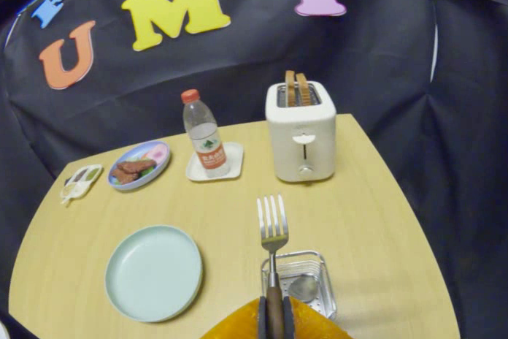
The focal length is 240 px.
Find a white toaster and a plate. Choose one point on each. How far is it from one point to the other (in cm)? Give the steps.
White toaster: at (301, 125), depth ≈ 36.8 cm
Plate: at (155, 261), depth ≈ 37.4 cm
Offset across the image ≈ 37.8 cm
Depth offset = 37.4 - 36.8 = 0.6 cm
Straight-line distance = √(offset across the image² + depth offset²) = √(37.8² + 0.6²) = 37.8 cm
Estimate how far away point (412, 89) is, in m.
0.682
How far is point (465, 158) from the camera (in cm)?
58.1
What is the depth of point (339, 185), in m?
0.464
